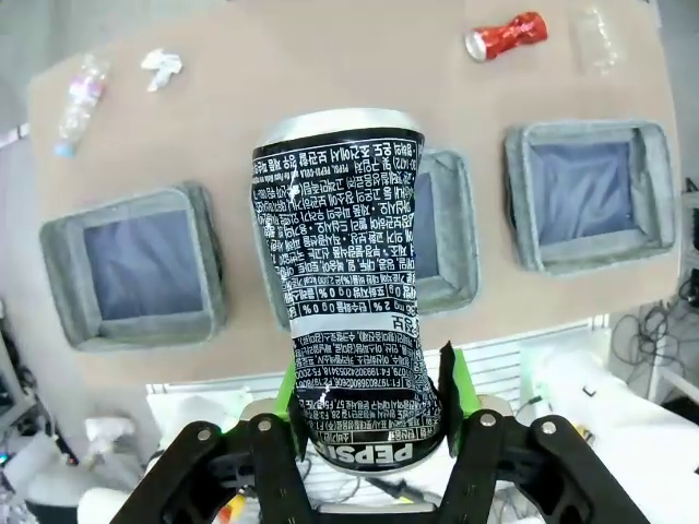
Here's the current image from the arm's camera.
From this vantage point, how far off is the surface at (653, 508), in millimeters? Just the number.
354
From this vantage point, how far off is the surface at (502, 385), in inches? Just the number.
31.8
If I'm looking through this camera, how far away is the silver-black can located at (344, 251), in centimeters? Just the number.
9.7
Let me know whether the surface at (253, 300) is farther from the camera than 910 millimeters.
no
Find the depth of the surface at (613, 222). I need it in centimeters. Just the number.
57.7
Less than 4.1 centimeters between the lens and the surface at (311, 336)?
no
